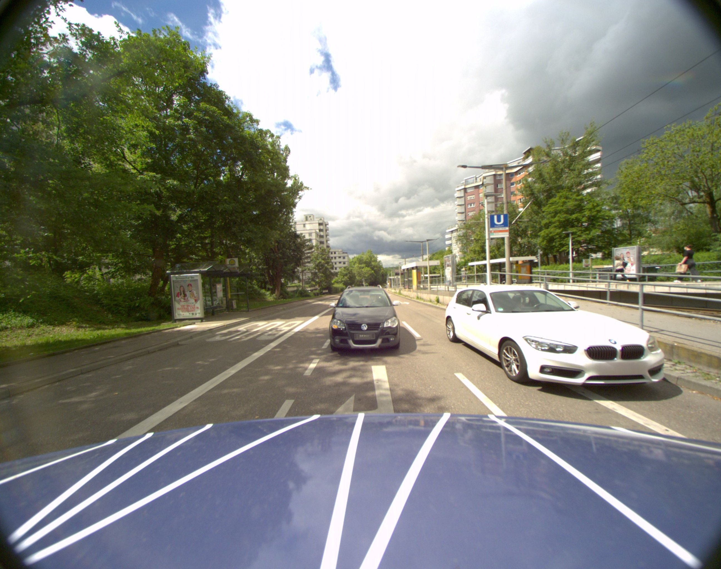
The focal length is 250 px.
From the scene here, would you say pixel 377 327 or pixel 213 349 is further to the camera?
pixel 213 349

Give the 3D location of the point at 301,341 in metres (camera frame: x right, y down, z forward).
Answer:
(-1.85, 1.67, 7.76)

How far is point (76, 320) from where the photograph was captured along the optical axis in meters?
11.2

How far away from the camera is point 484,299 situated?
5.05 meters

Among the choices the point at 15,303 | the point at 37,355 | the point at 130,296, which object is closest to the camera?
the point at 37,355

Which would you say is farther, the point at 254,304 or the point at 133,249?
the point at 254,304

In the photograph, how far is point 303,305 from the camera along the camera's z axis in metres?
22.2

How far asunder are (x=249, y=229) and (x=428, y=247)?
42.2ft

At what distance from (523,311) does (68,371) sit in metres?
9.53

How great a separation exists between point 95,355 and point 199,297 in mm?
4988

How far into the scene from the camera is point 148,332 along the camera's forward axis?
31.4 ft

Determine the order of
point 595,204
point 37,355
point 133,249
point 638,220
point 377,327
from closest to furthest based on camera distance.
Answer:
1. point 377,327
2. point 37,355
3. point 133,249
4. point 595,204
5. point 638,220

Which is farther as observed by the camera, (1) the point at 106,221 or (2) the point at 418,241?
(2) the point at 418,241

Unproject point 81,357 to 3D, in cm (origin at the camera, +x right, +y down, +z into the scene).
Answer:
(-711, 177, 644)

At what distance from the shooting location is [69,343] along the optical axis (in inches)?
328

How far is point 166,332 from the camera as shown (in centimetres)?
958

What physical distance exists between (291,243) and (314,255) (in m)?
17.5

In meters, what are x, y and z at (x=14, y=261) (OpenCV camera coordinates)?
(-10.50, -0.78, 7.64)

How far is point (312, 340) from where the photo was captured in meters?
7.93

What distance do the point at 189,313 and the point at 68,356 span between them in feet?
16.7

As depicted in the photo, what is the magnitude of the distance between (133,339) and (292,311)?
9.73m

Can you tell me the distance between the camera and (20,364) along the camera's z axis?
565 cm

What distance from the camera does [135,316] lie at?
43.5ft
